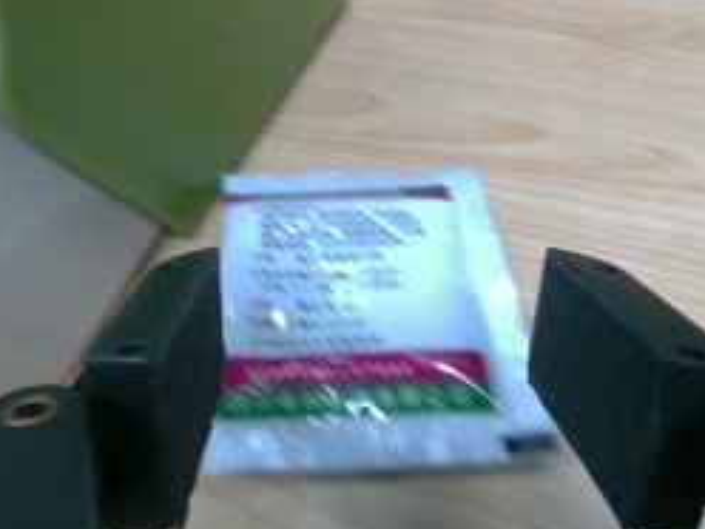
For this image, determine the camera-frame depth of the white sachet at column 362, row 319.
14 cm or so.
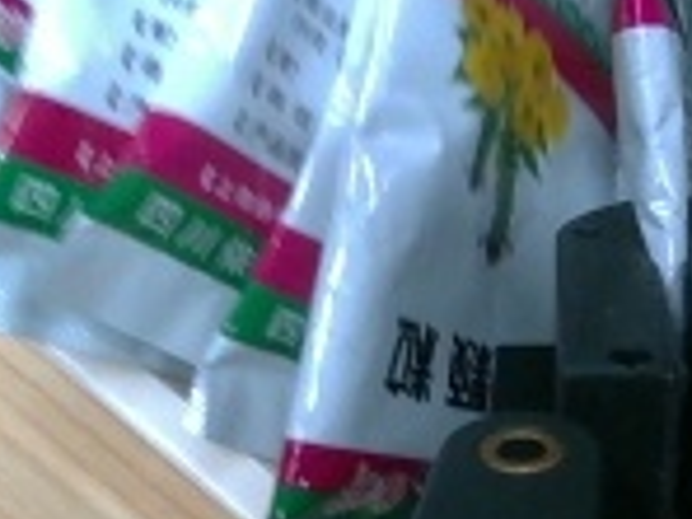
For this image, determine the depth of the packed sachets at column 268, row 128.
12 cm or so.
